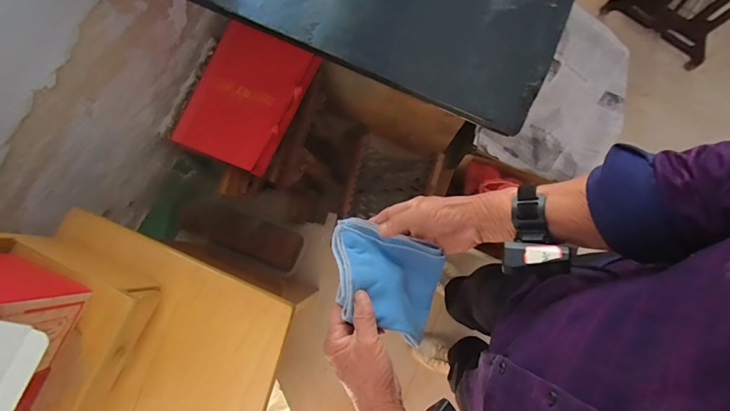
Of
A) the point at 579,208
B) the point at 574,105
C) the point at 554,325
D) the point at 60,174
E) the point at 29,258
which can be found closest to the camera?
the point at 554,325

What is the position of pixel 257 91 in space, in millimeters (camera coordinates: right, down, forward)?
(-277, -294, 1014)

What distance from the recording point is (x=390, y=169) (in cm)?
110.0

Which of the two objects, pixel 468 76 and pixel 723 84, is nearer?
pixel 468 76

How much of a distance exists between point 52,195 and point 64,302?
50.9cm

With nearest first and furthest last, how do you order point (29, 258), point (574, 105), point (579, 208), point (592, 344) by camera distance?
point (592, 344)
point (579, 208)
point (29, 258)
point (574, 105)

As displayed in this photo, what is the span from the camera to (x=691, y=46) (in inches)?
57.79

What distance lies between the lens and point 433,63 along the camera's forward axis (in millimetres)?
573

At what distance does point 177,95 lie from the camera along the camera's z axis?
1065 mm

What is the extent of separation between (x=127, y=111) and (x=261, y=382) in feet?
2.337

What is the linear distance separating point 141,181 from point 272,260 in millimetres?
449

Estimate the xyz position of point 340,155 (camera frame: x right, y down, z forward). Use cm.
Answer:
(-8.3, -17.2, 134.2)

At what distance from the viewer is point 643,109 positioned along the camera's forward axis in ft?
4.933

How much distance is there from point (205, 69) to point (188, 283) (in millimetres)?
699

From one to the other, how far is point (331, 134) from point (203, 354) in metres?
0.776

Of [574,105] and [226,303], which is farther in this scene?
[574,105]

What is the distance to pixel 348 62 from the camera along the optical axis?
1.891ft

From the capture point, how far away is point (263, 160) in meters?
0.986

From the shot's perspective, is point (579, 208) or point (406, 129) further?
point (406, 129)

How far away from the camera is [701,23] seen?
1.400 m

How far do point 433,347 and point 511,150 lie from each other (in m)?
0.668

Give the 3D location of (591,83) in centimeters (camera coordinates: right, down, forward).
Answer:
(67.8, -36.7, 118.0)

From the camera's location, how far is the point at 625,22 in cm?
149.9
